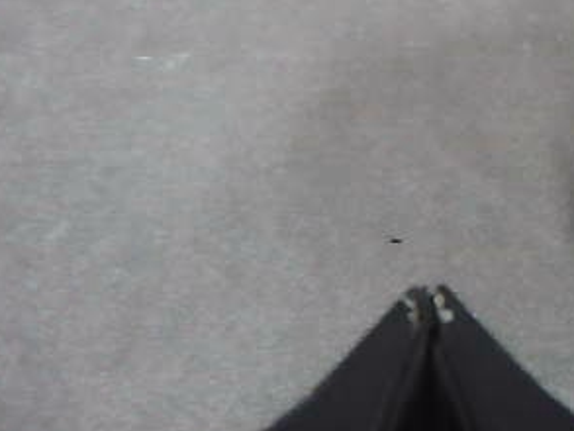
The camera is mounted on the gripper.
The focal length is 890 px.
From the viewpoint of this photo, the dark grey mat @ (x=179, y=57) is 403 millimeters away.
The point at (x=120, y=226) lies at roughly 319 millimeters from the camera.
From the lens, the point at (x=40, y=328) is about 287 millimeters away.
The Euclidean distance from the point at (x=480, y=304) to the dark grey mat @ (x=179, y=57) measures 194 millimeters.
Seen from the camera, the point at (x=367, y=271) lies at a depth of 292 millimeters.
